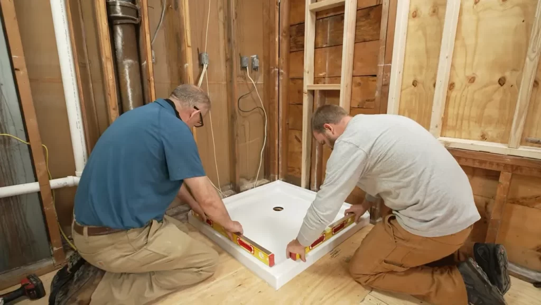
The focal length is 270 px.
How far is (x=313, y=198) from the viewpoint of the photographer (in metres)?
2.46

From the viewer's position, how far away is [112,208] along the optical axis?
130cm

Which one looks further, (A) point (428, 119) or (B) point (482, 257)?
(A) point (428, 119)

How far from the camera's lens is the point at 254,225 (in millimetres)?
2094

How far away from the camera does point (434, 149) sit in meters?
1.30

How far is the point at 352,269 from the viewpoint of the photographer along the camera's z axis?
5.10 feet

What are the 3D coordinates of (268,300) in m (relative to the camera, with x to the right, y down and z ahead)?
(-0.01, 0.78, 1.43)

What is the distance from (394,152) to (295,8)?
1900mm

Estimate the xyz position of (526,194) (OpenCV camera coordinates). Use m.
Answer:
(1.52, 0.25, 1.60)

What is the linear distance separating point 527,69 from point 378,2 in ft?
3.40

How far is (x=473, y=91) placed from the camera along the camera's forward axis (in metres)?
1.68

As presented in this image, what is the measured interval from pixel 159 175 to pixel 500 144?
1981mm

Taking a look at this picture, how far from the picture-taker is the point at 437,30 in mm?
1771

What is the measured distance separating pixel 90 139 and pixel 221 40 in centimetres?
133

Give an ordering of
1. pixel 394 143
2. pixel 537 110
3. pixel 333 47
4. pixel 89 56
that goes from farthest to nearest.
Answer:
pixel 333 47 > pixel 89 56 > pixel 537 110 > pixel 394 143

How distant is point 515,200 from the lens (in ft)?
5.37

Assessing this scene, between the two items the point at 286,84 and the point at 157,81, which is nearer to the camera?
the point at 157,81

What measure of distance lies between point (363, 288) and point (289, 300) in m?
0.44

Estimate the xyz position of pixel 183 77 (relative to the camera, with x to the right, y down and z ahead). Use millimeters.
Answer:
(-679, -580, 2090)

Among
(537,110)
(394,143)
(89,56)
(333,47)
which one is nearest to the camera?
(394,143)

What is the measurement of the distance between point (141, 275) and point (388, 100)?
198 cm

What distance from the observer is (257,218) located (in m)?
2.20

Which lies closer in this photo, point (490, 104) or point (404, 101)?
point (490, 104)
